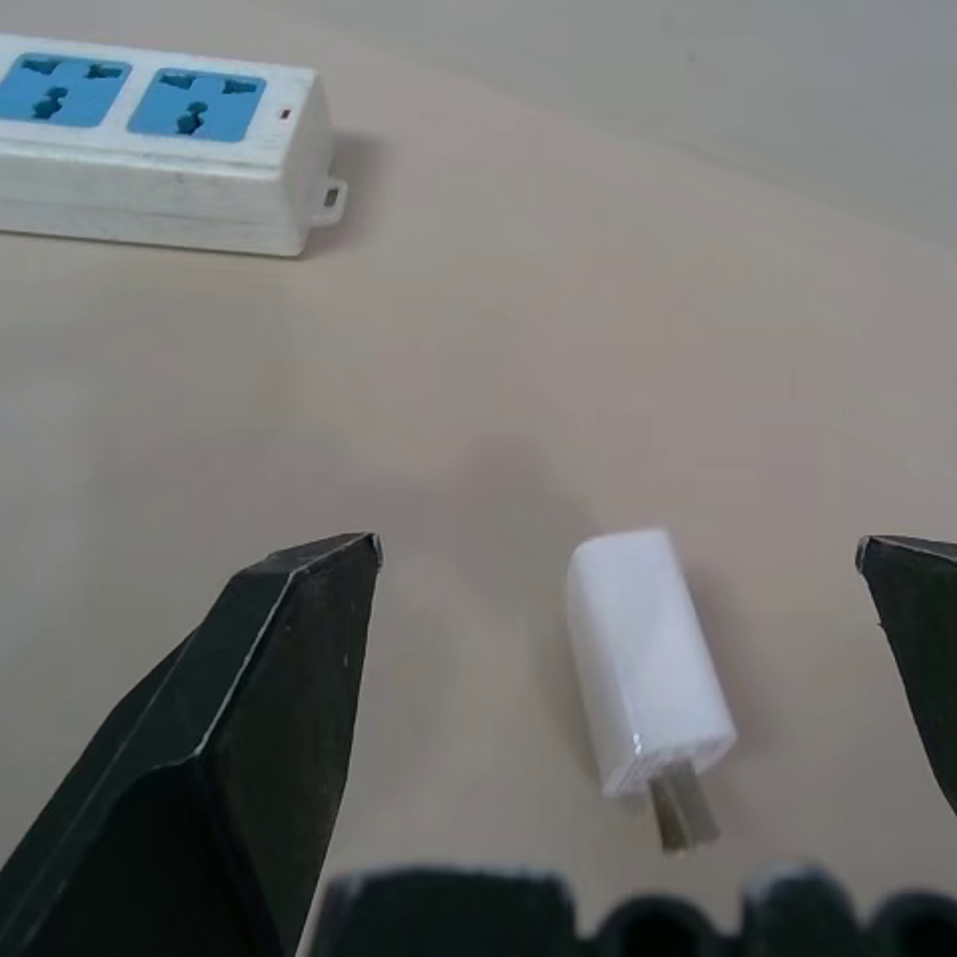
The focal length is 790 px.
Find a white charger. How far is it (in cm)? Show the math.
Pixel: (648, 662)
Endpoints: (617, 534), (689, 846)
Span in pixels = √((689 - 617)² + (846 - 534)²) = 320 px
Real span ≈ 6.9 cm
Depth = focal length × real span / span in pixels = 790 × 6.9 / 320 = 17.0 cm
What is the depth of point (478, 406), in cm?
22.8
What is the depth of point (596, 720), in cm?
17.4
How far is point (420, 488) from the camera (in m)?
0.210
